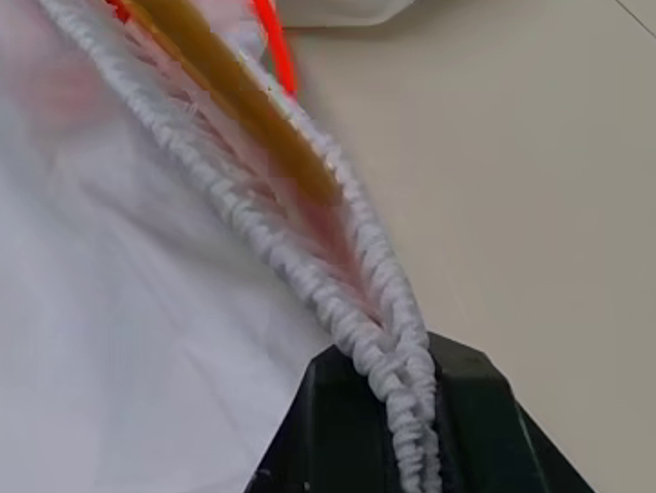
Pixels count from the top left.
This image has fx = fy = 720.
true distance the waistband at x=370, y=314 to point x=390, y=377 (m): 0.010
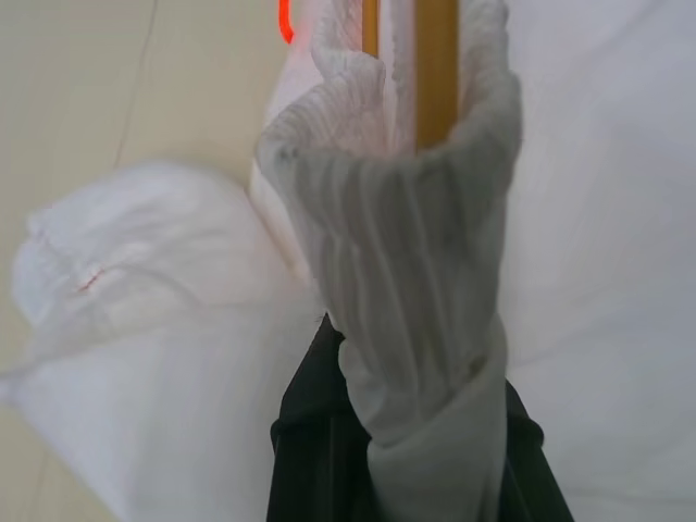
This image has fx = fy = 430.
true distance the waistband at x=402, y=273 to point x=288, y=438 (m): 0.029
